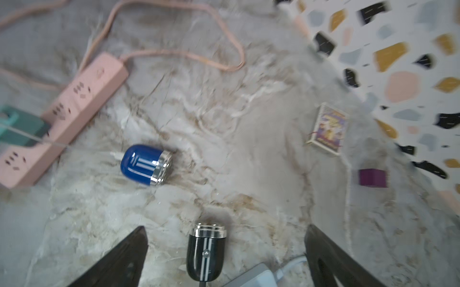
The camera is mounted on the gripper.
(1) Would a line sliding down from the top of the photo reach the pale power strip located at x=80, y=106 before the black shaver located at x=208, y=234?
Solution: yes
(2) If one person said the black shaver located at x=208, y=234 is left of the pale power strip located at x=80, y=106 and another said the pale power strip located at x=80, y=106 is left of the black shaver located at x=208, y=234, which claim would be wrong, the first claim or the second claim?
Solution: the first claim
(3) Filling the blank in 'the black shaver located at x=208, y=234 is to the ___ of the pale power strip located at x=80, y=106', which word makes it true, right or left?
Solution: right
